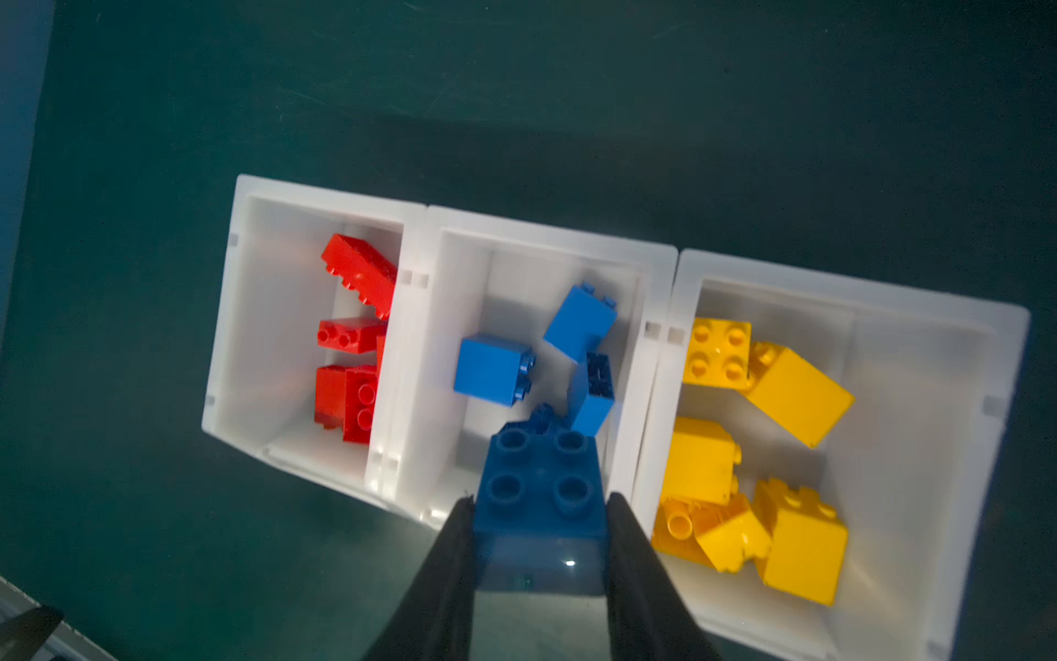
<question>Need depth of the small red plastic brick at pixel x=365, y=271 from the camera. Measure in cm.</question>
<answer>24.0</answer>
<question>Work out how far the blue plastic brick at pixel x=541, y=533 is from the camera's viewpoint. Measure in cm.</question>
<answer>8.2</answer>
<question>Looking at the picture, what's the actual width of the blue plastic brick at pixel x=541, y=533? Measure in cm.</question>
<answer>3.0</answer>
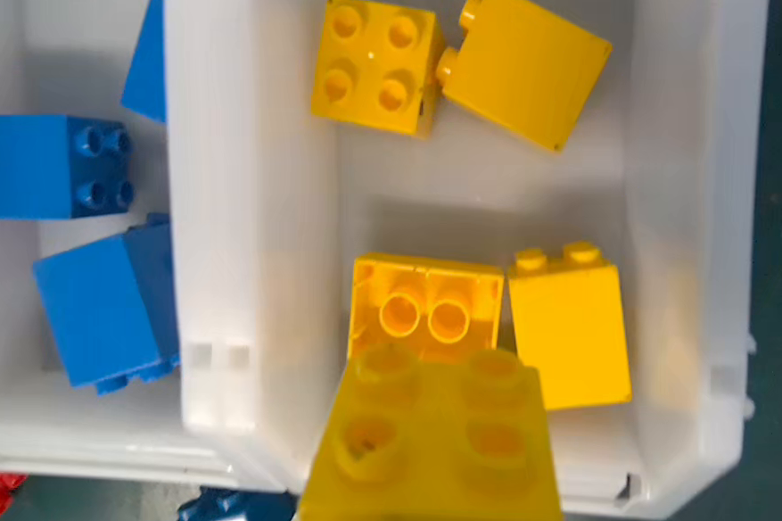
<question>Need depth of the yellow lego at pixel x=568, y=313 from the camera. Measure in cm.</question>
<answer>17.8</answer>
<question>Work out how far the blue plastic brick at pixel x=45, y=164 is from the camera's viewpoint. Measure in cm.</question>
<answer>19.3</answer>
<question>Looking at the picture, what's the actual width of the yellow lego at pixel x=568, y=313? Measure in cm.</question>
<answer>3.1</answer>
